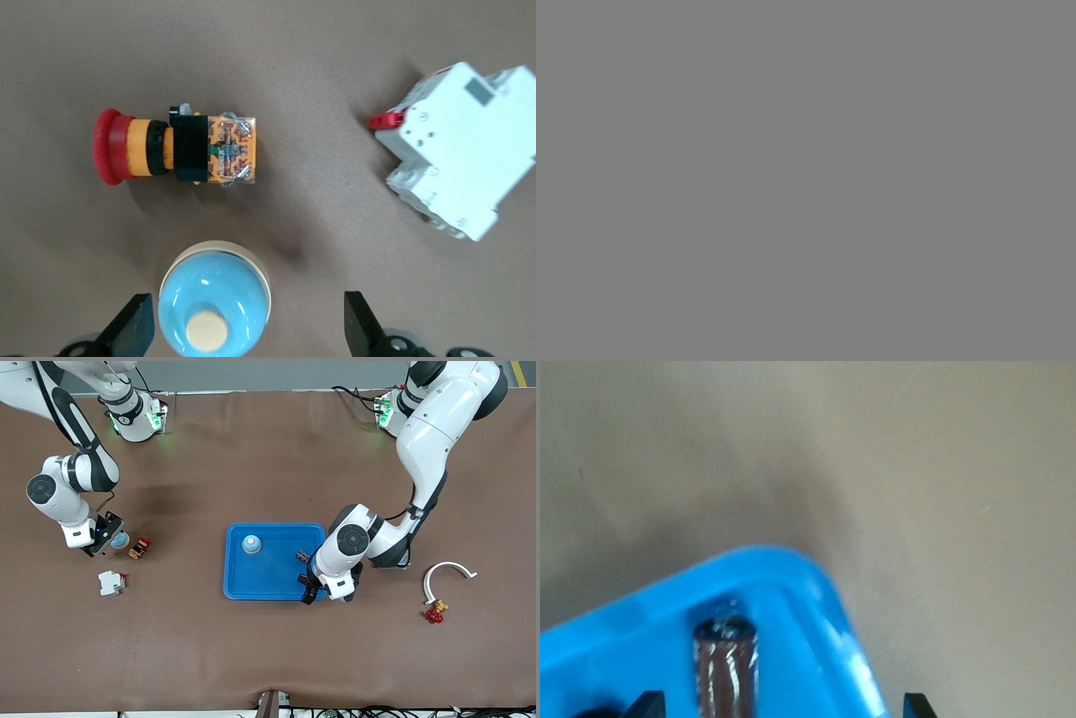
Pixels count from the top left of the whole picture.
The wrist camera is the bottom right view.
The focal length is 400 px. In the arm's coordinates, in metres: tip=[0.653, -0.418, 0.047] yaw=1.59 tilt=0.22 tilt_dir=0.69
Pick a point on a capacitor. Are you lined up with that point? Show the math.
Capacitor: pixel (725, 687)
Spot straight below the gripper: (777, 658)
Offset right in the picture ≈ -0.024 m
Offset up in the picture ≈ 0.008 m, ignoring height (the point only appears below the landing spot because of the viewpoint)
Picture right, in the arm's axes = (cos(yaw), sin(yaw)) = (cos(1.59), sin(1.59)) = (-0.019, 1.000)
Picture up, in the arm's axes = (-sin(yaw), cos(yaw)) = (-1.000, -0.019)
Move = offset right · picture right + offset up · picture up = -0.024 · (-0.019, 1.000) + 0.008 · (-1.000, -0.019) = (-0.008, -0.024) m
Goal = tip + move = (0.653, -0.418) + (-0.008, -0.024) = (0.645, -0.442) m
Distance to move = √((-0.008)² + (-0.024)²) = 0.025 m
Lined up (within 0.02 m)? 0.025 ≥ 0.02, so no
